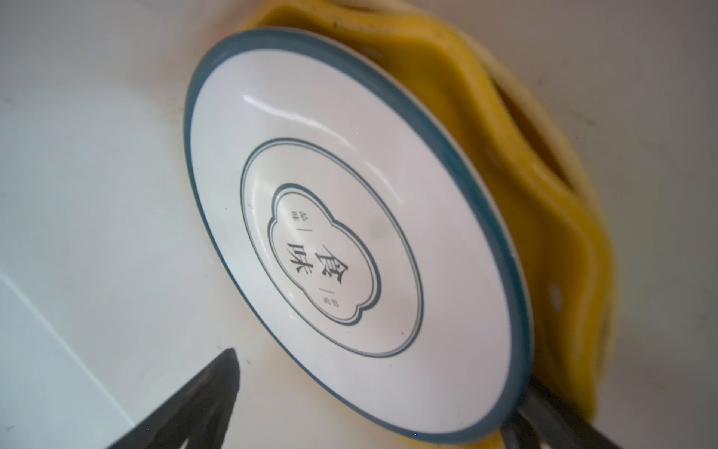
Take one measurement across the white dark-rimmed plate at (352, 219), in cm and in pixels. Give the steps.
Real size ≈ 15.0 cm
Edges: (226, 39), (493, 429)
Size in pixels = √((493 − 226)² + (429 − 39)²) = 473 px
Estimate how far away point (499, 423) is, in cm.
7.8
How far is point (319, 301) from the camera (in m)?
0.126
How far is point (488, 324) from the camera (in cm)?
6.8
